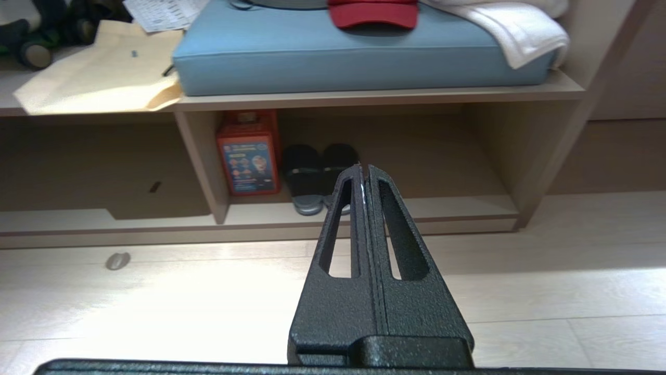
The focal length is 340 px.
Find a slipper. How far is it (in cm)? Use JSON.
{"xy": [302, 168], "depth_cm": 97.5}
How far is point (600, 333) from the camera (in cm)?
74.4
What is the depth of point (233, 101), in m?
0.647
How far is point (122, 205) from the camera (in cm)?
93.4
